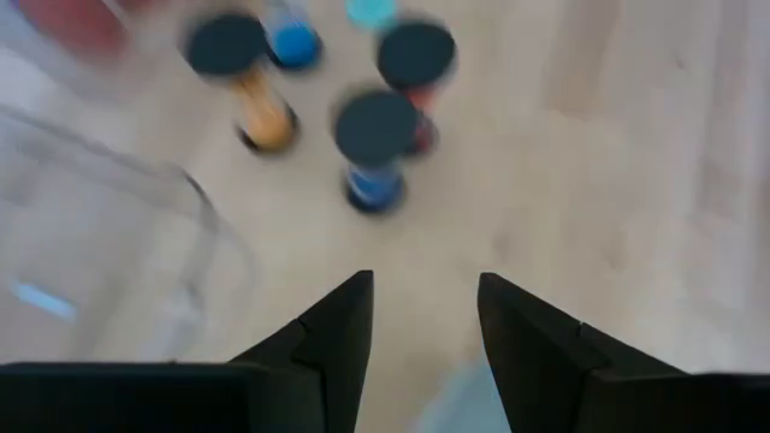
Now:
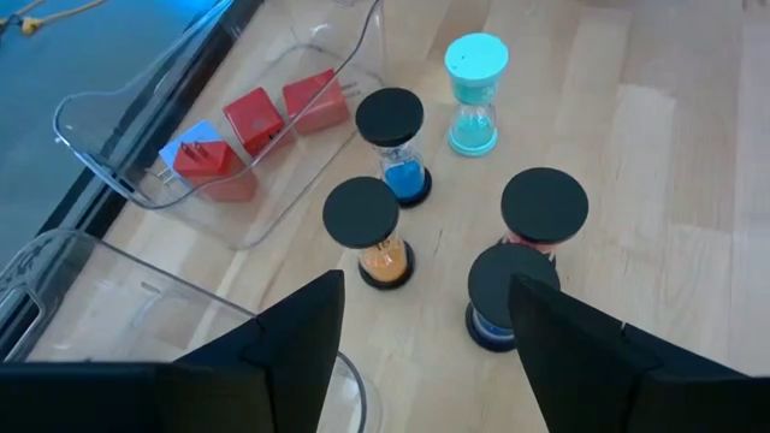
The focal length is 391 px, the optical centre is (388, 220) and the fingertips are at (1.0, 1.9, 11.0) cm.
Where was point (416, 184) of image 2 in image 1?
[303, 45]
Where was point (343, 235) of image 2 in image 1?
[207, 65]
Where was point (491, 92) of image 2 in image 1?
out of view
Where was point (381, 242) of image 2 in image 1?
[250, 82]
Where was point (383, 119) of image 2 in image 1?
out of view
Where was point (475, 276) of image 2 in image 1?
[343, 124]
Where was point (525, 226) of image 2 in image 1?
[396, 71]
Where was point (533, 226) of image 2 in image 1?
[403, 70]
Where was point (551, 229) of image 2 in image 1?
[420, 72]
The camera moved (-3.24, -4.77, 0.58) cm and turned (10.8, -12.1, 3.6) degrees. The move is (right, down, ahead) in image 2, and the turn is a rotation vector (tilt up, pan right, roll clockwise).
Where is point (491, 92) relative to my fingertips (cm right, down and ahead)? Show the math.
Match in image 1: out of view, so can't triangulate
Estimated depth: about 28.4 cm
Right of the camera = (x - centre x) * depth / focal length = (491 - 388) * 28.4 / 391 = 7.5 cm
Down from the camera = (y - centre y) * depth / focal length = (92 - 220) * 28.4 / 391 = -9.3 cm
From the fingertips = (right, down, depth) - fingertips = (7.5, -9.3, 28.4) - (1.0, 1.9, 11.0) = (6.5, -11.2, 17.4) cm
If I closed now, would that point be between the fingertips? no
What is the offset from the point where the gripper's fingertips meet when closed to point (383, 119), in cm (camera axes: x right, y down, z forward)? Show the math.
Match in image 1: out of view, so can't triangulate
Estimated depth: about 26.2 cm
Right of the camera = (x - centre x) * depth / focal length = (383 - 388) * 26.2 / 391 = -0.3 cm
Down from the camera = (y - centre y) * depth / focal length = (119 - 220) * 26.2 / 391 = -6.8 cm
From the fingertips = (right, down, depth) - fingertips = (-0.3, -6.8, 26.2) - (1.0, 1.9, 11.0) = (-1.3, -8.7, 15.2) cm
If I closed now, would that point be between the fingertips? no
